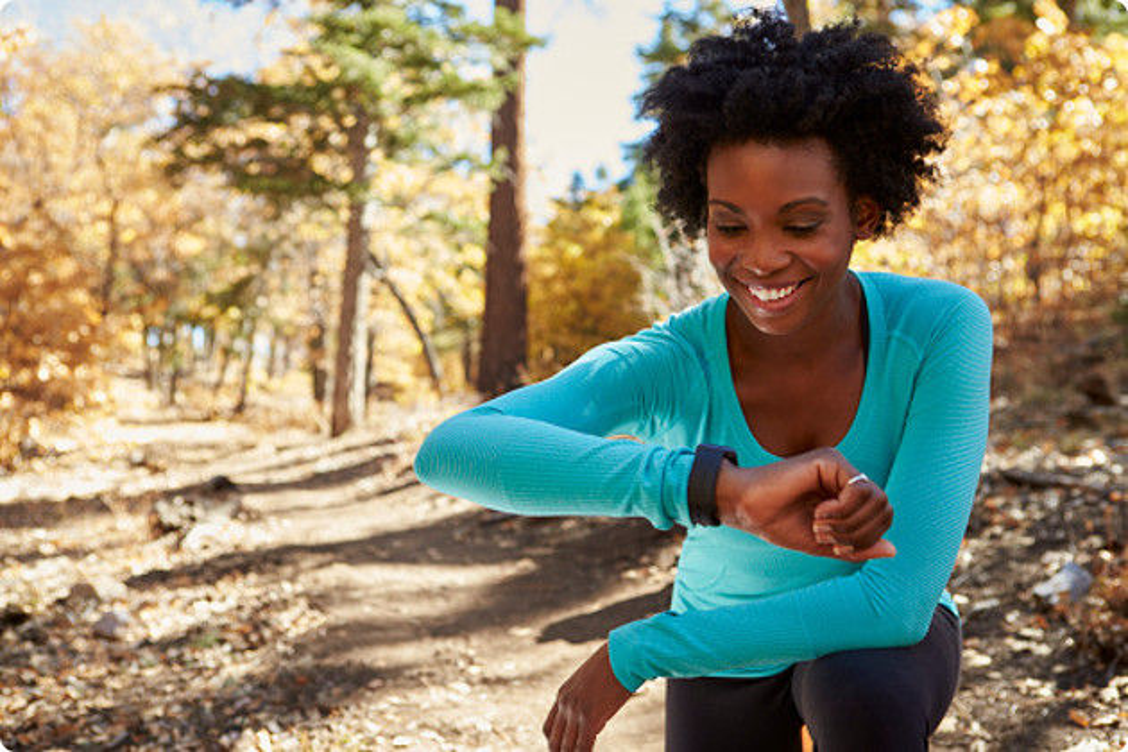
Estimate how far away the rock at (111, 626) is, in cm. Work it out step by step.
Endpoints: (93, 625), (128, 625)
True size ≈ 21.1 cm
Apparent size = 128 - 93 = 35 px
Focal length ≈ 840 px
Depth = focal length · true size / apparent size = 840 · 21.1 / 35 = 506.4 cm
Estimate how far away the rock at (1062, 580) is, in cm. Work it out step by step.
Endpoints: (1044, 601), (1087, 569)
True size ≈ 24.6 cm
Apparent size = √((1087 - 1044)² + (601 - 569)²) = 54 px
Depth = focal length · true size / apparent size = 840 · 24.6 / 54 = 382.7 cm
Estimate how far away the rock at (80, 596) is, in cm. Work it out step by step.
Endpoints: (64, 600), (101, 600)
True size ≈ 24.8 cm
Apparent size = 101 - 64 = 37 px
Depth = focal length · true size / apparent size = 840 · 24.8 / 37 = 563.0 cm
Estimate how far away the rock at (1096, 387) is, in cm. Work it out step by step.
Endpoints: (1077, 389), (1112, 389)
True size ≈ 28.9 cm
Apparent size = 1112 - 1077 = 35 px
Depth = focal length · true size / apparent size = 840 · 28.9 / 35 = 693.6 cm
